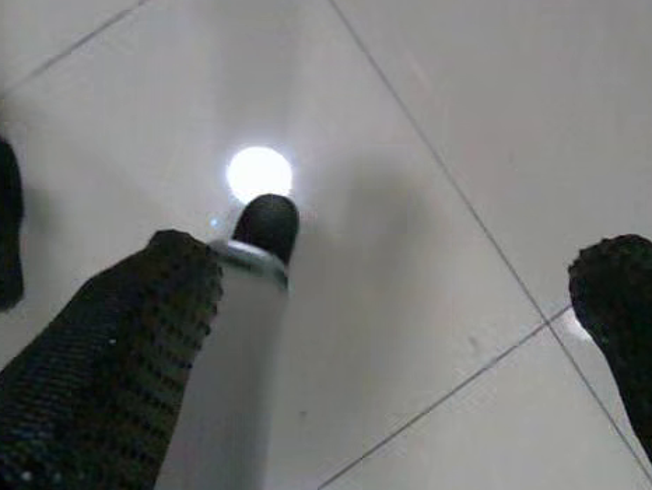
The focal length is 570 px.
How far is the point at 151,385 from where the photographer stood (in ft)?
0.251

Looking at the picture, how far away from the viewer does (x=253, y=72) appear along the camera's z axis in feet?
1.900

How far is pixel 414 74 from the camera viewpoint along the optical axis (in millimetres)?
579

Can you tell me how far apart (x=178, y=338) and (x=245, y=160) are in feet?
1.716

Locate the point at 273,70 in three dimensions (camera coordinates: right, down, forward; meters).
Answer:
(-0.054, -0.180, 0.578)

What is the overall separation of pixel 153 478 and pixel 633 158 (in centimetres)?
63.4

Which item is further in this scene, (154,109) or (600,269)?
(154,109)

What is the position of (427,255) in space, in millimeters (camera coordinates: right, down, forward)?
(110, 11, 611)

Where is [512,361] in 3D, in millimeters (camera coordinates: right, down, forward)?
(206, 128, 622)

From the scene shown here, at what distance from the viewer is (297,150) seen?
592 millimetres

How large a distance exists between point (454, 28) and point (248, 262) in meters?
0.379

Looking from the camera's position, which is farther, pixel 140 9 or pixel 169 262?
pixel 140 9

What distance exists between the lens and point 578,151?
1.926 ft

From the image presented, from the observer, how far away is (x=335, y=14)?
568mm

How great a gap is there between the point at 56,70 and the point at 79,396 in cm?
60.6

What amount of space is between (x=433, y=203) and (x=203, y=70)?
0.906 ft

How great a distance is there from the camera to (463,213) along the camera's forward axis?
0.602 metres

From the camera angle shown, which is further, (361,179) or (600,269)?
(361,179)

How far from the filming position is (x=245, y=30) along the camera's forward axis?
57.2cm

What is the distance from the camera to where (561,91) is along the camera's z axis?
1.896 ft

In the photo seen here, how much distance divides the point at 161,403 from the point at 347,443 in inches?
23.68
